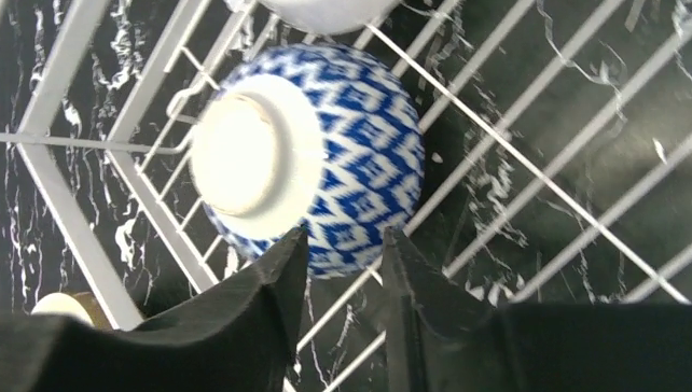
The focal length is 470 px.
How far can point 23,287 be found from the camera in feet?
1.645

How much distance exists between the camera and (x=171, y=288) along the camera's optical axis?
0.370 metres

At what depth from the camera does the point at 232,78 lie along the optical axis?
0.697 ft

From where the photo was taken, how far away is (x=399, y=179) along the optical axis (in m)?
0.191

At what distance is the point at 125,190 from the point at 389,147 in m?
0.293

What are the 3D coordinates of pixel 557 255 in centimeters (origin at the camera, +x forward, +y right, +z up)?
(21.7, 10.0, -2.8)

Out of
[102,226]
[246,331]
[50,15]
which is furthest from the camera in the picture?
[50,15]

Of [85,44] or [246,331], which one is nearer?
[246,331]

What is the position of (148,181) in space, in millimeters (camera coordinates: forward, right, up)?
(378, -157, 12)

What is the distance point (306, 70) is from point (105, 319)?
0.252 m

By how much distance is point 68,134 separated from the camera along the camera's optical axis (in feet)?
1.462

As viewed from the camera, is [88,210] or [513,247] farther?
[88,210]

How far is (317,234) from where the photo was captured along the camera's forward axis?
0.188 m

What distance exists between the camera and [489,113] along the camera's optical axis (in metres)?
0.232

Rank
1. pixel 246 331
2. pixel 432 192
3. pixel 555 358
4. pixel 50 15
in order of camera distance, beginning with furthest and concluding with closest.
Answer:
pixel 50 15 > pixel 432 192 > pixel 246 331 > pixel 555 358

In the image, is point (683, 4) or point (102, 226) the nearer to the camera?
point (683, 4)

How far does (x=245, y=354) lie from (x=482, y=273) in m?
0.185

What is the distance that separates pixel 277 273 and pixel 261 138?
0.285ft

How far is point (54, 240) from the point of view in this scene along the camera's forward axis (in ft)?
1.524

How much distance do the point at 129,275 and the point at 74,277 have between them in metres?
0.087

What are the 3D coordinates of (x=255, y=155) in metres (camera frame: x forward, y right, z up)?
(0.180, -0.034, 0.016)

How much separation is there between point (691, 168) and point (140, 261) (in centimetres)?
37.8

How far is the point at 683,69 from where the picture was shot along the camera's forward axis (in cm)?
18.7
